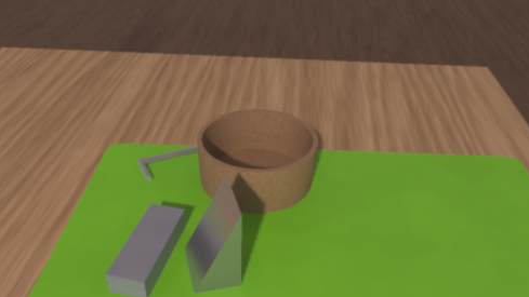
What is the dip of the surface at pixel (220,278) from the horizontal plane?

90°

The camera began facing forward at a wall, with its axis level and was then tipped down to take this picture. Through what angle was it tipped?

32°

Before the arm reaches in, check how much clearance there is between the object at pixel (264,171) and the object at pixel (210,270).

36 mm

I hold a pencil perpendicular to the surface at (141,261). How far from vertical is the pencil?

0°

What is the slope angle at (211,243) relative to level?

62°

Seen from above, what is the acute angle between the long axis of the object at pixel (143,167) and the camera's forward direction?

62°

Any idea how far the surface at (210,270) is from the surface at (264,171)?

94 mm

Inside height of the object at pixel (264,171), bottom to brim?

41 mm

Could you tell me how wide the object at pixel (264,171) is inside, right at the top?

95 mm

